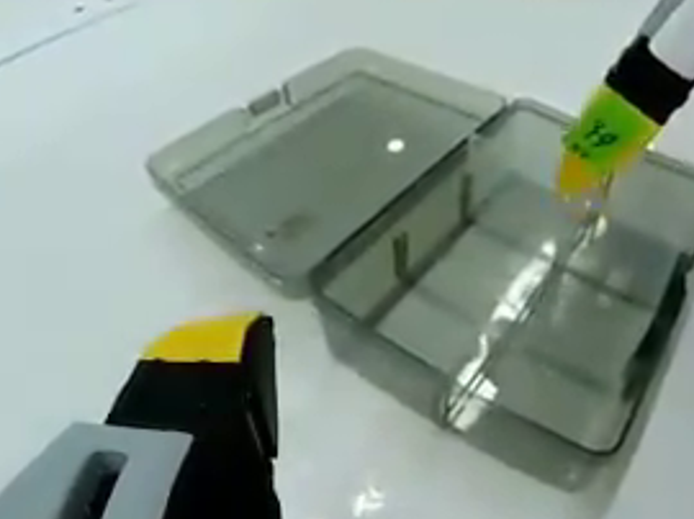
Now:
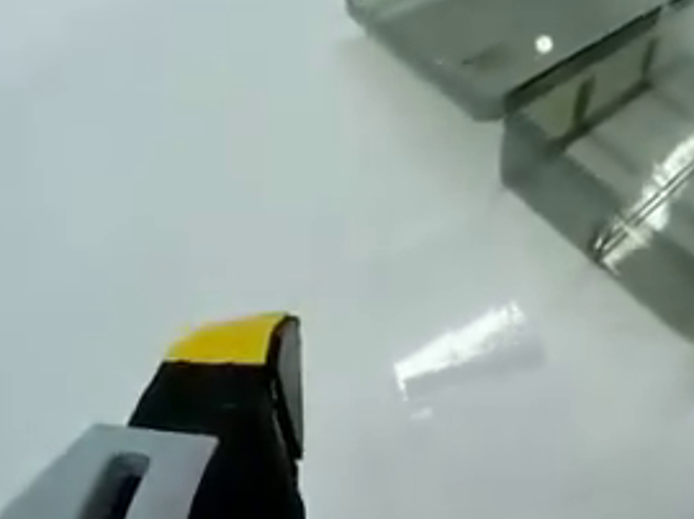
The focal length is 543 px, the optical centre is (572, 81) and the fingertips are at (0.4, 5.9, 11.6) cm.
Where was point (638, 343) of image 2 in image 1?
[508, 503]
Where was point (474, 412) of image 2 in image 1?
out of view
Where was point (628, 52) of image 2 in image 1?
[440, 194]
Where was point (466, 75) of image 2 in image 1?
[273, 248]
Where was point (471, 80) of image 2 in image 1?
[279, 253]
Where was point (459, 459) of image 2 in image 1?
out of view
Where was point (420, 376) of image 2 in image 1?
out of view
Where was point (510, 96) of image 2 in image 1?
[315, 271]
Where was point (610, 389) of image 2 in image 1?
out of view
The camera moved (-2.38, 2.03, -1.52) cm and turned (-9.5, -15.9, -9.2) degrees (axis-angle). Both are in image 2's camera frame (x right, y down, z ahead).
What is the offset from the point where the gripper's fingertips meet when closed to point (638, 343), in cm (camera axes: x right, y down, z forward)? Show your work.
Match in image 1: (508, 503)
Lens distortion: too large to triangulate
Depth ~ 18.5 cm
Right of the camera ~ 2.5 cm
Down from the camera ~ 9.8 cm
From the fingertips = (right, down, depth) - fingertips = (2.5, 9.8, 18.5) - (0.4, 5.9, 11.6) = (2.1, 3.9, 6.9) cm
Between the fingers? no
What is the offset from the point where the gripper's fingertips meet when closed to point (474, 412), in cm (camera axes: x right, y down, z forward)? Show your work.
Match in image 1: out of view, so can't triangulate
Depth ~ 15.6 cm
Right of the camera ~ -3.3 cm
Down from the camera ~ 11.1 cm
From the fingertips = (right, down, depth) - fingertips = (-3.3, 11.1, 15.6) - (0.4, 5.9, 11.6) = (-3.7, 5.2, 4.0) cm
Between the fingers? no
